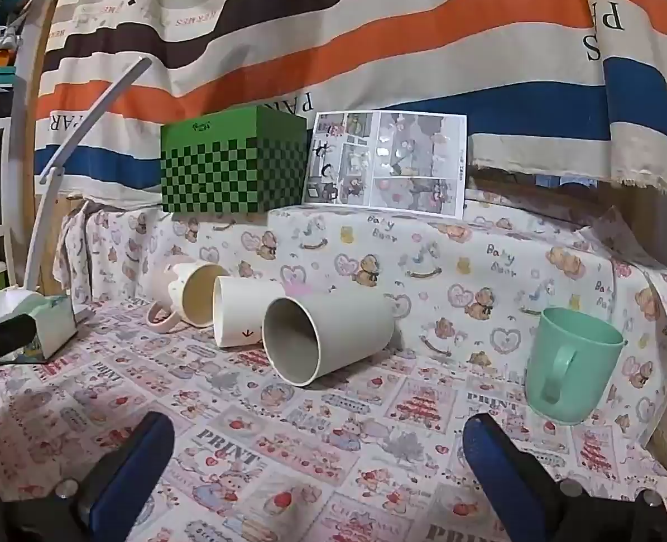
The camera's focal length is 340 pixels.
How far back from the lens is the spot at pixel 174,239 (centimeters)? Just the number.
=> 48.3
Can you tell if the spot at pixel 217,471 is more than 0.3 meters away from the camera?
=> no
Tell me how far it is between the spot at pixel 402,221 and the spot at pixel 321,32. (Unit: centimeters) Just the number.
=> 35.7
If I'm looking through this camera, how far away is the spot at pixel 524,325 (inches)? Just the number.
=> 12.8
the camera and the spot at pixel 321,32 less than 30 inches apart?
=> yes
